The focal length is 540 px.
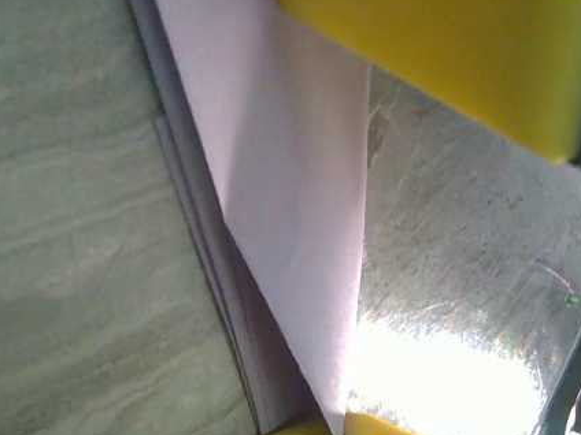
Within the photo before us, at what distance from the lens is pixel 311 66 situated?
0.074 metres

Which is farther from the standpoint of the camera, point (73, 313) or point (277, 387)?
point (277, 387)

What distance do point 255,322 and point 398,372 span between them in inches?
2.16

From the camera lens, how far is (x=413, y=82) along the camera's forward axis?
0.054m

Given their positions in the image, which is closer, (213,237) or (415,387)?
(213,237)

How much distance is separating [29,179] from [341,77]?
0.046 metres

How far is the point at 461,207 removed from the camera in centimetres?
12.8

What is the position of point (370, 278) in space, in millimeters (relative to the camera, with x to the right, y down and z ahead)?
(15, 12, 101)

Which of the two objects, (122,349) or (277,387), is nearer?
(122,349)

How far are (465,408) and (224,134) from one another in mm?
135

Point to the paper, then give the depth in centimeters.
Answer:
(282, 190), 7.4 centimeters

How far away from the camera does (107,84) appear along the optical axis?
0.178 feet

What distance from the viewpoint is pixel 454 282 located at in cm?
13.4

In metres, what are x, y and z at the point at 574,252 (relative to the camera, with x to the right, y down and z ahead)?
(0.135, 0.016, 0.244)

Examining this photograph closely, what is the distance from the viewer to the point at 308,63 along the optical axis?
0.240ft

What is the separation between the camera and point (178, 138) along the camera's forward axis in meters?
0.062

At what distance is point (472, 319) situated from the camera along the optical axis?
15.0 cm
